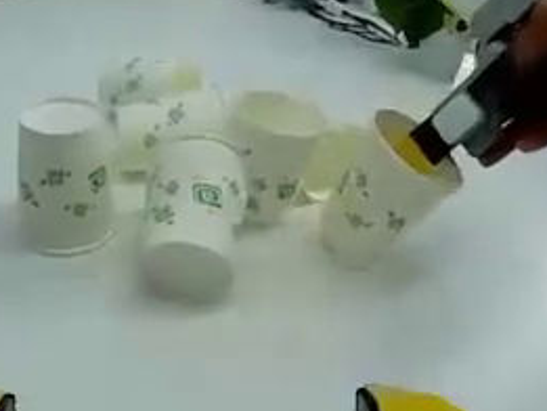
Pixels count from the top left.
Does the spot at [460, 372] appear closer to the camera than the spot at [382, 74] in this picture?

yes

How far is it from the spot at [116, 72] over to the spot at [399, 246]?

roughly 11.9 inches

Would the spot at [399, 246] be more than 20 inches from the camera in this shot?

no

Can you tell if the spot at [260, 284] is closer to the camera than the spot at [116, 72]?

yes

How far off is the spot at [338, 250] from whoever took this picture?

It's 12.7 inches away.

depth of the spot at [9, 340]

It's roughly 7.9 inches from the lens.

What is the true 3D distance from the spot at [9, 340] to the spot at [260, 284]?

Around 6.3 inches.

